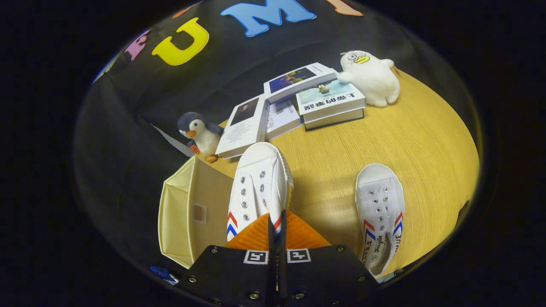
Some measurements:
The distance between the lens and the penguin plush seen at (200, 134) is four hundred forty-three millimetres.
The photo places the open cream storage box seen at (187, 213) at a depth of one hundred seventy-seven millimetres.
Taking depth into account, the white duck plush seen at (371, 76) and the penguin plush seen at (200, 134) are five hundred sixty-four millimetres apart.
For the white canvas shoe seen at (258, 183) versus the point at (285, 230), the deeper object is the white canvas shoe seen at (258, 183).
The scene depth at the point at (370, 146) is two hundred fifty-six millimetres.
Comparing how far the point at (364, 188) and the point at (350, 178) are from the camera, the nearer is the point at (364, 188).
Of the white duck plush seen at (371, 76) and the point at (251, 229), the camera is farther from the white duck plush seen at (371, 76).
The open cream storage box seen at (187, 213) and the white canvas shoe seen at (258, 183) are one hundred forty-five millimetres apart.
